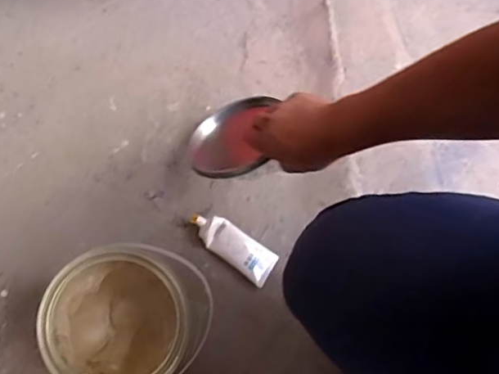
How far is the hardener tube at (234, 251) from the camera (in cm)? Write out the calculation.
Edge pixels: (191, 217), (270, 273)
Real size ≈ 13.4 cm
Apparent size = √((270 - 191)² + (273 - 217)²) = 97 px
Focal length ≈ 530 px
Distance = focal length · real size / apparent size = 530 · 13.4 / 97 = 73.2 cm
